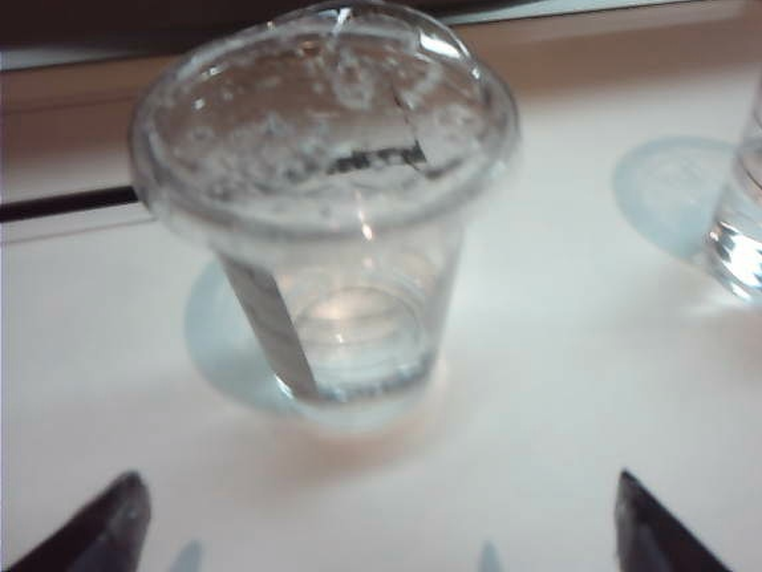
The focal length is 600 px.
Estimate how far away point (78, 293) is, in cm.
25.0
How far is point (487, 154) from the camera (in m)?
0.151
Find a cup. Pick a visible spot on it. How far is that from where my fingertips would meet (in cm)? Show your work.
Where the fingertips would meet: at (377, 496), depth ≈ 9.5 cm
Cup: at (325, 201), depth ≈ 13.9 cm
Ahead = object depth - fingertip depth = 13.9 - 9.5 = 4.4 cm
Right of the fingertips ≈ -1.6 cm
Down from the fingertips ≈ -5.0 cm
Total distance = √(ahead² + right² + down²) = √(4.4² + (-1.6)² + (-5.0)²) = 6.8 cm
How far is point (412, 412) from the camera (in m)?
0.215
